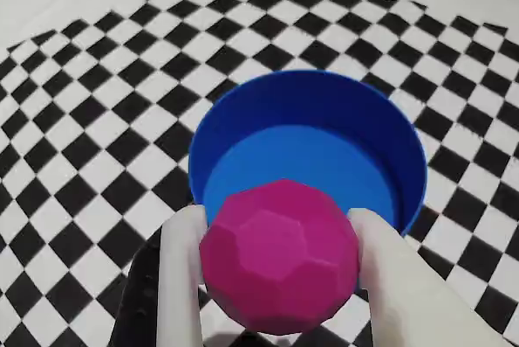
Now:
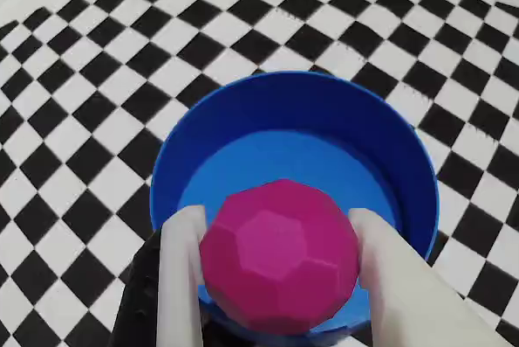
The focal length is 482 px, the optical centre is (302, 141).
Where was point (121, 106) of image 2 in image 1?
[156, 103]
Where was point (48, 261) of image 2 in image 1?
[86, 230]
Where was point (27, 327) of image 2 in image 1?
[61, 288]
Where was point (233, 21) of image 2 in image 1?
[254, 36]
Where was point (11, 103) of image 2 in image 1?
[53, 99]
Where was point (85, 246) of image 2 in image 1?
[122, 217]
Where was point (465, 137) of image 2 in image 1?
[453, 134]
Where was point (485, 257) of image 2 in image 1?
[472, 232]
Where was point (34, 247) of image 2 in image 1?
[73, 219]
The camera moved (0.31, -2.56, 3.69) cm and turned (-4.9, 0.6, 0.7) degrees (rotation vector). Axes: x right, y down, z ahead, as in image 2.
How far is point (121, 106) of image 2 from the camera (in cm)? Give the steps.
Match in image 1: (156, 103)
Lens distortion: too large to triangulate
Depth ~ 22.0 cm
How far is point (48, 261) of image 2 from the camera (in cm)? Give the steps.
Match in image 1: (86, 230)
Lens distortion: too large to triangulate
Depth ~ 17.6 cm
